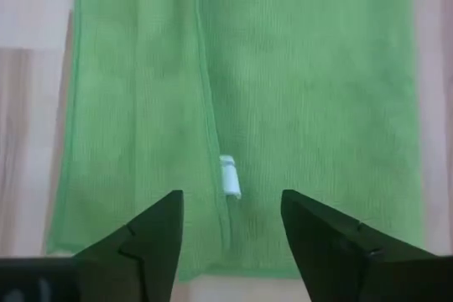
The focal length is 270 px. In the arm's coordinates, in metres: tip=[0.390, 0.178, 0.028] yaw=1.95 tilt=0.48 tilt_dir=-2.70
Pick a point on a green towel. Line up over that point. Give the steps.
Green towel: pixel (268, 82)
Where the gripper would land: (228, 194)
Gap right in the image: about 0.023 m
Gap up in the image: about 0.063 m
Image right, in the arm's axes = (cos(yaw), sin(yaw)) = (cos(1.95), sin(1.95)) = (-0.370, 0.929)
Image up, in the arm's axes = (-sin(yaw), cos(yaw)) = (-0.929, -0.370)
Move = gap right * image right + gap up * image up = 0.023 * (-0.370, 0.929) + 0.063 * (-0.929, -0.370) = (-0.067, -0.002) m
New position = tip + move = (0.390, 0.178) + (-0.067, -0.002) = (0.323, 0.176) m
Length of the move = sqrt((-0.067)^2 + (-0.002)^2) = 0.067 m
Lined up before moving (within 0.02 m)? 0.067 >= 0.02, so no
